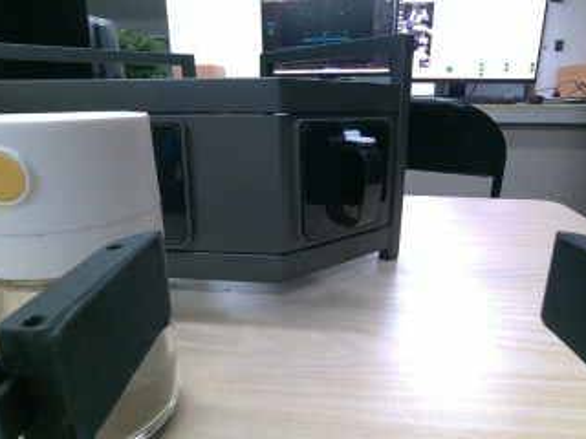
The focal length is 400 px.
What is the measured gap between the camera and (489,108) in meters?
1.51

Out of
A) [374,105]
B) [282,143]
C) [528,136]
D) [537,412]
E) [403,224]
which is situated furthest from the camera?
[528,136]

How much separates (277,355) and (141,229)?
109 mm

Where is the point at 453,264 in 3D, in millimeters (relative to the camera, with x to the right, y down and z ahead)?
(137, 38, 332)

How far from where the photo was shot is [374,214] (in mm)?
289

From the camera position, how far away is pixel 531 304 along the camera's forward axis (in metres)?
0.26

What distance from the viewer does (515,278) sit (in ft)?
0.99

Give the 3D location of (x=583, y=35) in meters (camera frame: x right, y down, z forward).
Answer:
(3.360, -2.134, 4.374)

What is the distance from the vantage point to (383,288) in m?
0.29

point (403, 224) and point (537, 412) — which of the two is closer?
point (537, 412)

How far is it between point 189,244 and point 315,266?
8.8cm

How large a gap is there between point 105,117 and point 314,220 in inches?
6.11

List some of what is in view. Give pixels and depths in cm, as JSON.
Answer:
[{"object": "grey tray", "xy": [233, 165], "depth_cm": 25.0}]

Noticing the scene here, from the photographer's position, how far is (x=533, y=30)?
5.241 feet

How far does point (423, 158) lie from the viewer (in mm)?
983

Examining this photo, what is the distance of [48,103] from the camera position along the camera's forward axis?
27.1cm

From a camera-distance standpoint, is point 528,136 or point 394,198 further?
point 528,136

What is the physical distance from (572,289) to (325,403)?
0.13 meters
